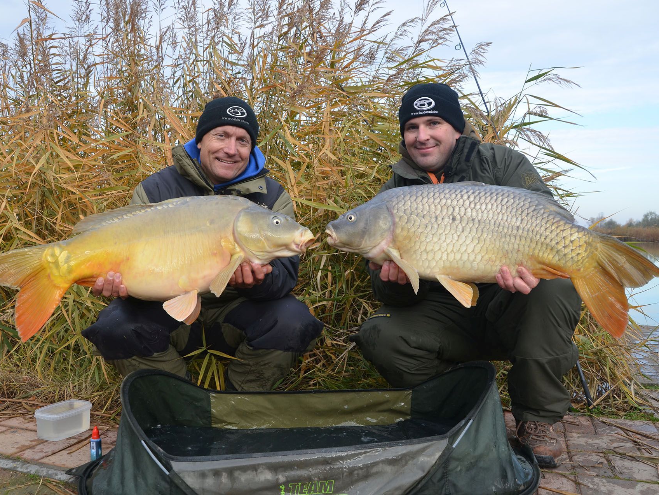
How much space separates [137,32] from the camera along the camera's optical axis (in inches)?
121

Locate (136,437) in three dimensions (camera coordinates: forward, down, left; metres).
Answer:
(1.26, 0.44, 0.45)

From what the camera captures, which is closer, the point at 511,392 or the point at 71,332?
the point at 511,392

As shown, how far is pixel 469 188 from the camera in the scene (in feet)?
5.45

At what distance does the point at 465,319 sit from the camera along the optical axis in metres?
2.02

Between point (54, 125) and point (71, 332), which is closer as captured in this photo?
point (71, 332)

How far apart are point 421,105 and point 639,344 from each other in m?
1.52

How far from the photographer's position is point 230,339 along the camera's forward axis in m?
2.06

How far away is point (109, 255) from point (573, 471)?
1.54 meters

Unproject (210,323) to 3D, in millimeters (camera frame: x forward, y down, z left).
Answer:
(2065, 290, 453)

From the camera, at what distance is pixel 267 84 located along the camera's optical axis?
112 inches

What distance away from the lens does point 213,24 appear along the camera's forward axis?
311cm

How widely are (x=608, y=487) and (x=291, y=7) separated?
271cm

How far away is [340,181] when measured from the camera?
2439 mm

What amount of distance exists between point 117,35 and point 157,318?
195cm

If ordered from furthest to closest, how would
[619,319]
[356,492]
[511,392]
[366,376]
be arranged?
[366,376] → [511,392] → [619,319] → [356,492]

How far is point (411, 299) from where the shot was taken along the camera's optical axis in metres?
2.02

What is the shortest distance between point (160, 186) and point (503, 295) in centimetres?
134

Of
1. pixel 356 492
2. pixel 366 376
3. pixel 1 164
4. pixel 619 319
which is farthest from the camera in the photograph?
pixel 1 164

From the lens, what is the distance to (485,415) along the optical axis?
54.0 inches

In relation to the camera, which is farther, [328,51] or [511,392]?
[328,51]

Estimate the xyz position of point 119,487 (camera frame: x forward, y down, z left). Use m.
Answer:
(1.28, 0.57, 0.50)

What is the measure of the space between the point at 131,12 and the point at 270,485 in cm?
274
